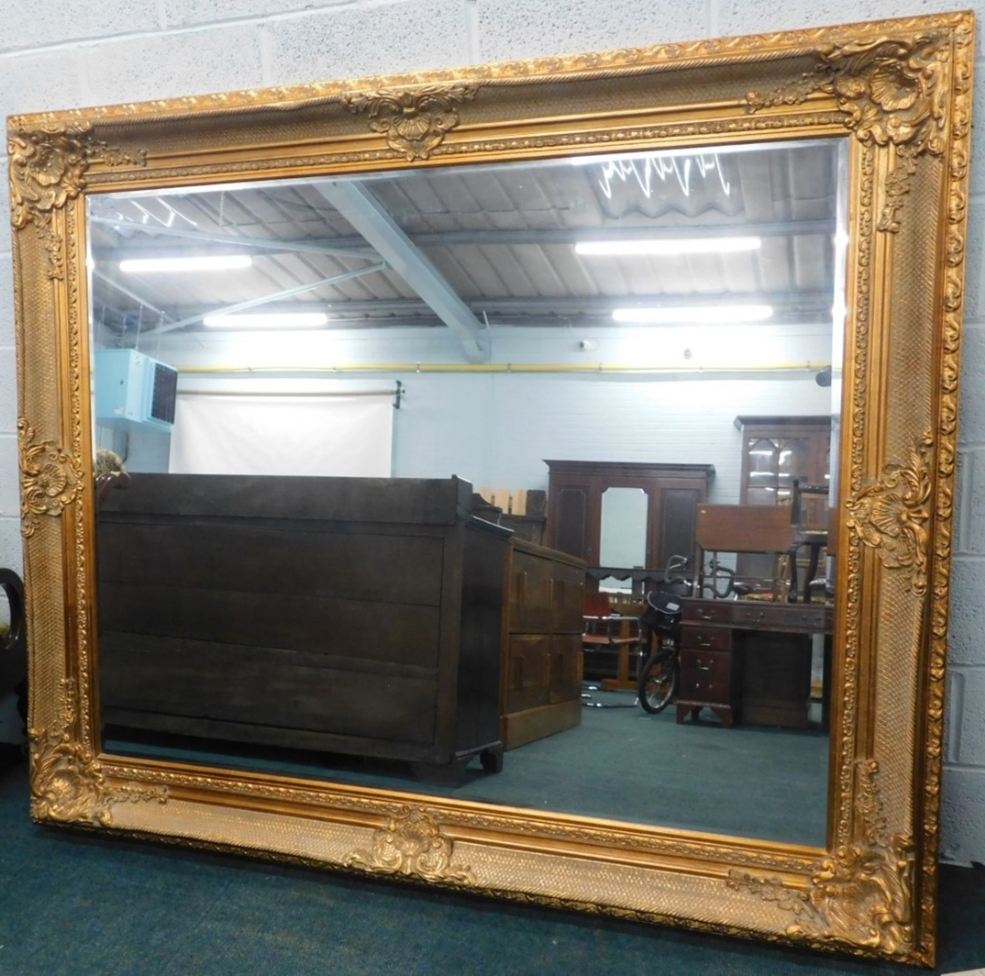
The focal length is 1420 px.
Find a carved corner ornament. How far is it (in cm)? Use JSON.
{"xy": [882, 102], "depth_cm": 218.9}
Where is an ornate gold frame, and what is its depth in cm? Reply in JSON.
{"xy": [877, 461], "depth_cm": 218.3}
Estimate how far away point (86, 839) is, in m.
2.59
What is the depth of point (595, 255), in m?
2.42
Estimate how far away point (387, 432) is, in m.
2.48
